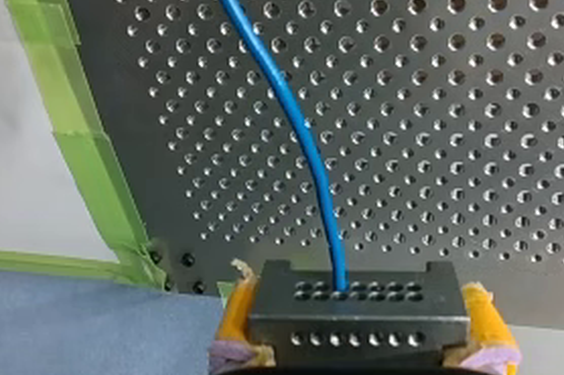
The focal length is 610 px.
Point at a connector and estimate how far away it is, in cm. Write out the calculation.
Location: (356, 303)
Edges: (252, 312), (465, 314)
Apparent size = √((465 − 252)² + (314 − 312)²) = 213 px
Actual size ≈ 4.0 cm
Distance = focal length × actual size / apparent size = 610 × 4.0 / 213 = 11.5 cm
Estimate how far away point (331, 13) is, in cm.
32.8
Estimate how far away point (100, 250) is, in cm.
51.0
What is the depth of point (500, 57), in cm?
32.4
